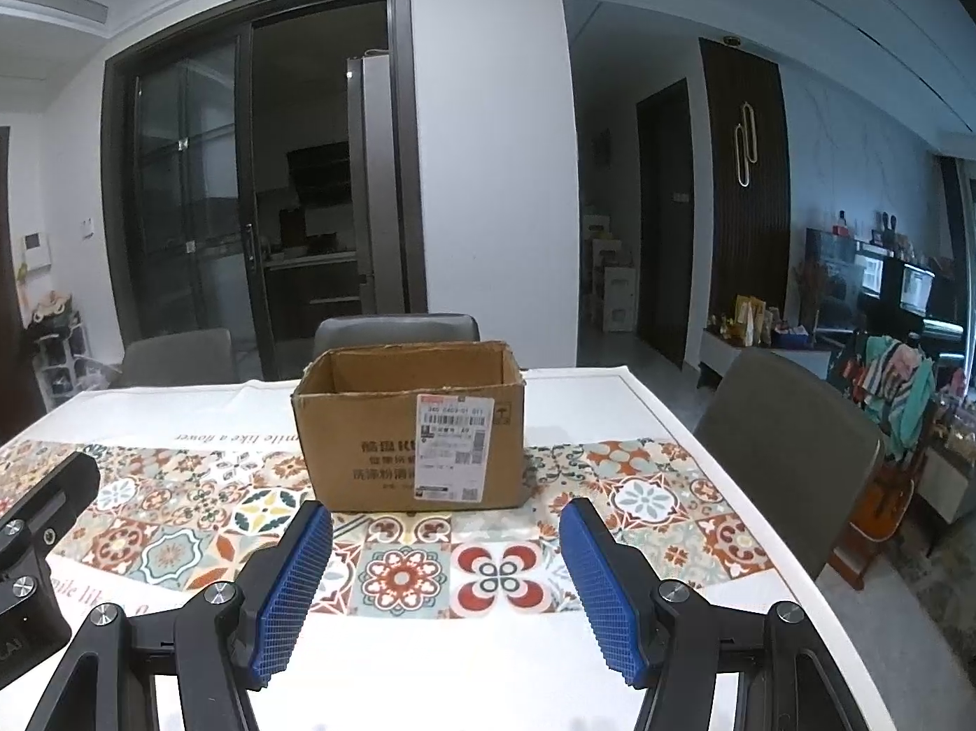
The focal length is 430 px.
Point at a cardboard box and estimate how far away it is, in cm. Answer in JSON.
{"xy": [397, 432], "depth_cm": 42.1}
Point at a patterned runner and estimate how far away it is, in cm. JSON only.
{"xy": [171, 517], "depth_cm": 45.3}
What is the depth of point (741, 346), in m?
1.95
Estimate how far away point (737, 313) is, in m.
2.09
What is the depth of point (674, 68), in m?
2.00
